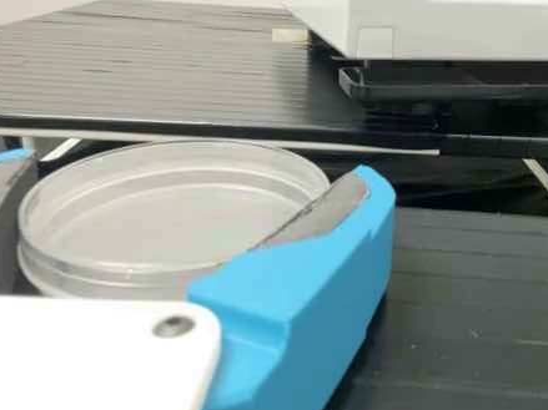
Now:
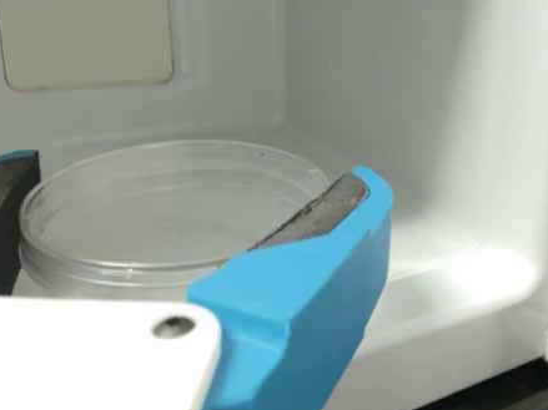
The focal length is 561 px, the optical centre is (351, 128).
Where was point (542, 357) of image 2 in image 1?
out of view
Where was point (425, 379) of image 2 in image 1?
out of view
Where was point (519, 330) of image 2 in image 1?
out of view
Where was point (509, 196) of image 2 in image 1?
out of view
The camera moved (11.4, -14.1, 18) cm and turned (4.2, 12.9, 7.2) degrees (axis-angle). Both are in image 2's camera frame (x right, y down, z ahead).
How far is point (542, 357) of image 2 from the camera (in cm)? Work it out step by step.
Match in image 1: out of view, so can't triangulate
Estimated depth: about 24.2 cm
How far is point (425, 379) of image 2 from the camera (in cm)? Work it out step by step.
Match in image 1: out of view, so can't triangulate
Estimated depth: about 20.4 cm
